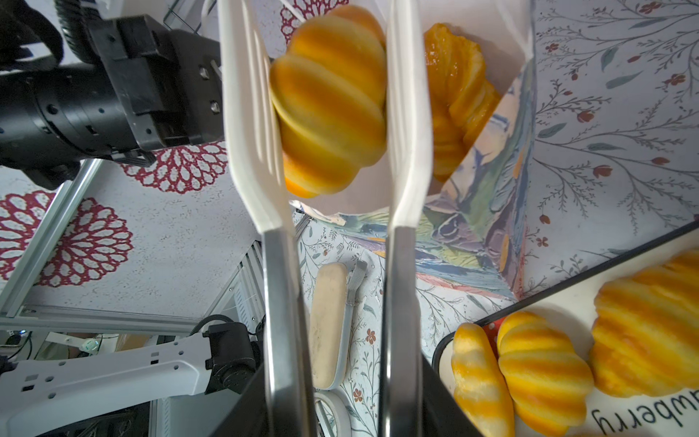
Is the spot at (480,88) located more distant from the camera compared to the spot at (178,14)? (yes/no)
No.
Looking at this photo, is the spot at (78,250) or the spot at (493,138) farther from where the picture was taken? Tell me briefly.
The spot at (78,250) is the more distant one.
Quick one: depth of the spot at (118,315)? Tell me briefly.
Roughly 586 mm.
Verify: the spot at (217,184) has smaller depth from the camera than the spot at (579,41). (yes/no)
No.
